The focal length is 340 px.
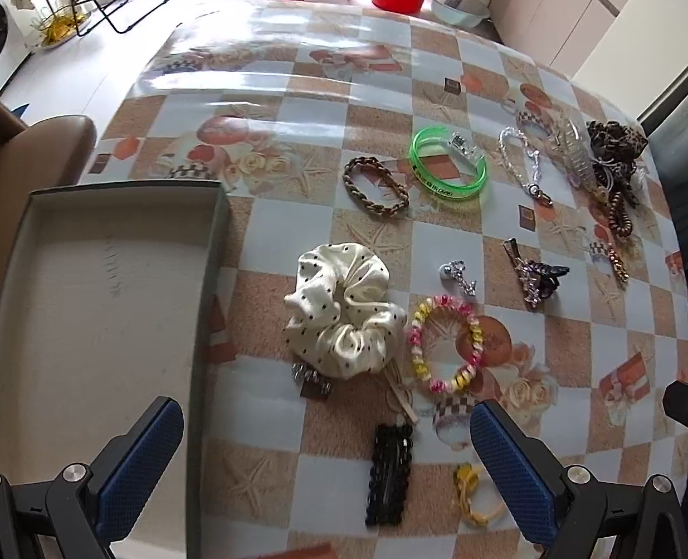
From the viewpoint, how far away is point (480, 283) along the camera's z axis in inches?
10.82

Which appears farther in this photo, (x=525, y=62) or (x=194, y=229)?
(x=525, y=62)

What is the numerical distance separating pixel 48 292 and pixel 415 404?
1.077ft

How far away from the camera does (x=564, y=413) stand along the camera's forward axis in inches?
9.71

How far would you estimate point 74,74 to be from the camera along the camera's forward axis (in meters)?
1.054

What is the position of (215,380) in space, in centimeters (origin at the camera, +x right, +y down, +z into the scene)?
(-9.3, 7.2, 22.8)

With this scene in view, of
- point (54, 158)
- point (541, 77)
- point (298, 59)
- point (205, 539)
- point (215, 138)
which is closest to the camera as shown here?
point (205, 539)

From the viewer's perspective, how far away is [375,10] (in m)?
0.380

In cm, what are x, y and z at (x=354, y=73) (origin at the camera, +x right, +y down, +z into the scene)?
(1.5, -23.2, 33.7)

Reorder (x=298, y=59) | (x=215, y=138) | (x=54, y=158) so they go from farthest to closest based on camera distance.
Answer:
1. (x=54, y=158)
2. (x=298, y=59)
3. (x=215, y=138)

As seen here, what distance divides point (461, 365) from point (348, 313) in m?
0.100

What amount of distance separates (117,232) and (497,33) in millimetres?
1930

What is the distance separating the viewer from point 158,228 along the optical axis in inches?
10.00

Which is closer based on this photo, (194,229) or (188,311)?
(188,311)

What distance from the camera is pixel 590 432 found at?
243 millimetres

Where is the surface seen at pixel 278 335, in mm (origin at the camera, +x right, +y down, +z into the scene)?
(-47, 40, 244)

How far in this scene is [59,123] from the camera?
43.5 cm

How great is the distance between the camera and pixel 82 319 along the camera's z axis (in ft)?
0.727

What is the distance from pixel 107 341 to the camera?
8.66 inches

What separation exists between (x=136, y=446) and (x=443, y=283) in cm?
24.4

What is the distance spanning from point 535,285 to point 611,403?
157 millimetres

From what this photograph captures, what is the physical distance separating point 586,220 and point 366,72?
0.976 ft

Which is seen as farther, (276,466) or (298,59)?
(298,59)
